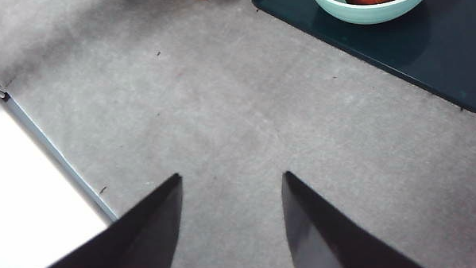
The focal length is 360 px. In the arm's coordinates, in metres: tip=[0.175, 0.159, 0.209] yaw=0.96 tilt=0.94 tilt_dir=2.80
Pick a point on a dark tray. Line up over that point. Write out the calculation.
Dark tray: pixel (427, 47)
Where the gripper would land: (312, 252)
Gap right in the image ≈ 0.118 m
Gap up in the image ≈ 0.161 m
Image right, in the arm's axes = (cos(yaw), sin(yaw)) = (cos(0.96), sin(0.96)) = (0.574, 0.819)
Image up, in the arm's axes = (-sin(yaw), cos(yaw)) = (-0.819, 0.574)
Move = gap right × image right + gap up × image up = 0.118 × (0.574, 0.819) + 0.161 × (-0.819, 0.574) = (-0.064, 0.189) m
New position = tip + move = (0.175, 0.159) + (-0.064, 0.189) = (0.111, 0.348) m
Distance to move = √((-0.064)² + 0.189²) = 0.200 m
Lined up before moving (within 0.02 m)? 0.200 ≥ 0.02, so no
